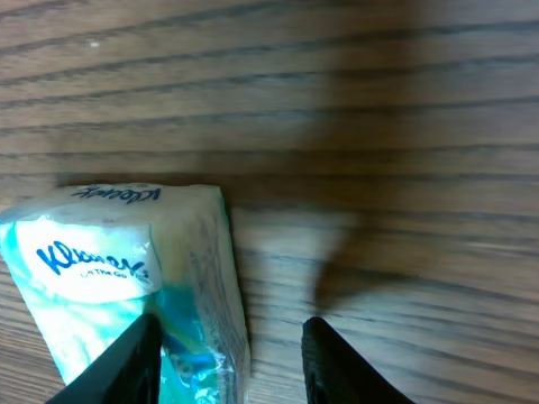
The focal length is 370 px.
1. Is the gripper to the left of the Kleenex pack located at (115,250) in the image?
No.
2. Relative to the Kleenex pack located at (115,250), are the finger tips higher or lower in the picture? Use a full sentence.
In the picture, the finger tips appear lower than the Kleenex pack located at (115,250).
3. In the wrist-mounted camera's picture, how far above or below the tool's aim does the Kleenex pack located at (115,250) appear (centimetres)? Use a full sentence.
The gripper's vertical error to the Kleenex pack located at (115,250), expressed in its own frame, is 2.8 cm up.
